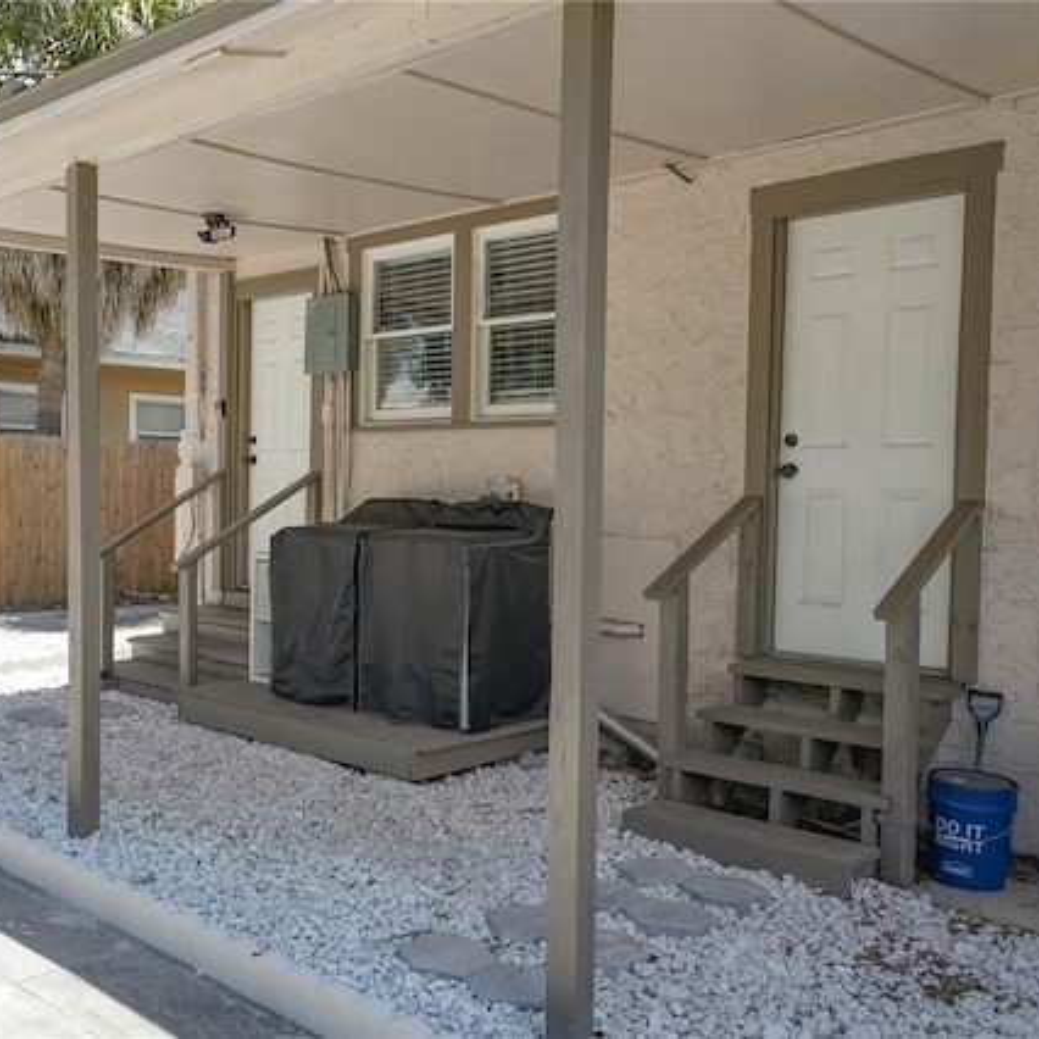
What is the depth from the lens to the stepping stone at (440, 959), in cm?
342.4
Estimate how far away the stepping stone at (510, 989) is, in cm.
323.8
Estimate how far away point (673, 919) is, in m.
3.73
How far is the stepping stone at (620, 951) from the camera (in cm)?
351.0
